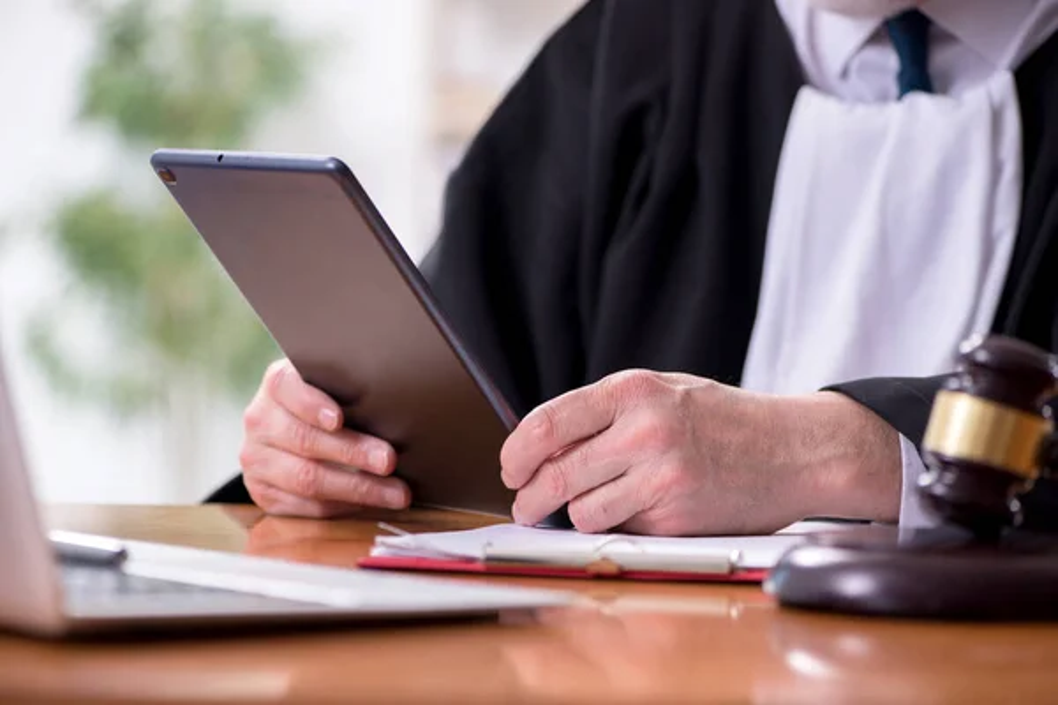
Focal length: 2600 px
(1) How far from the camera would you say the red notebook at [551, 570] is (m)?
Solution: Close to 1.324 meters.
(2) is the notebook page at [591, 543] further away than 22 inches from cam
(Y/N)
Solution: Y
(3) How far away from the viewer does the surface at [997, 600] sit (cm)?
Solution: It's roughly 115.2 centimeters from the lens.
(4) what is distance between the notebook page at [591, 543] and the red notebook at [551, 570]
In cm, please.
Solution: About 3.8 centimeters.
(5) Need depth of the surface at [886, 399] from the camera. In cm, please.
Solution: Estimated at 156.5 centimeters.
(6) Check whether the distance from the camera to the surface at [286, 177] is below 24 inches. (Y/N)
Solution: N
